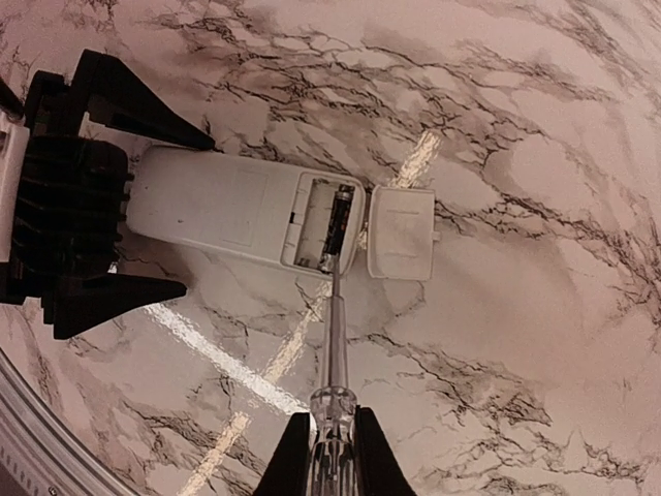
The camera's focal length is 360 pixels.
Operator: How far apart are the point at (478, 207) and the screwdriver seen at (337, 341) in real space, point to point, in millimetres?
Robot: 127 millimetres
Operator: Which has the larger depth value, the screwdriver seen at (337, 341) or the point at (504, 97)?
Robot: The point at (504, 97)
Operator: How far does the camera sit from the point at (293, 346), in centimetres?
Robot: 19.0 centimetres
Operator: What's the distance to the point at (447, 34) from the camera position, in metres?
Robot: 0.193 metres
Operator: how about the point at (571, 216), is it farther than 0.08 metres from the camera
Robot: Yes
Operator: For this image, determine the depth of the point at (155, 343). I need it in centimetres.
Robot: 19.7 centimetres
